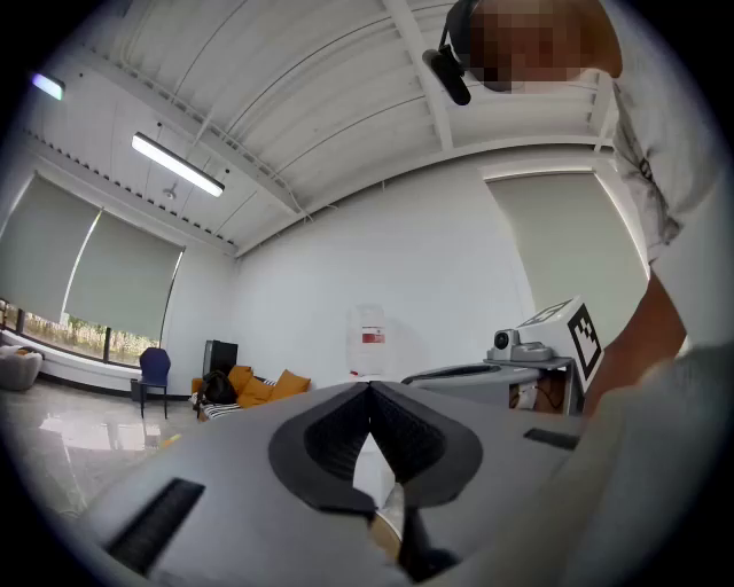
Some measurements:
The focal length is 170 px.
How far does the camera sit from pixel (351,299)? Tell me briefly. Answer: About 1.54 m.
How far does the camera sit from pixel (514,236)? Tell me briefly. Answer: About 1.12 m.
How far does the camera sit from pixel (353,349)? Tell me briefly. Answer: About 1.08 m.
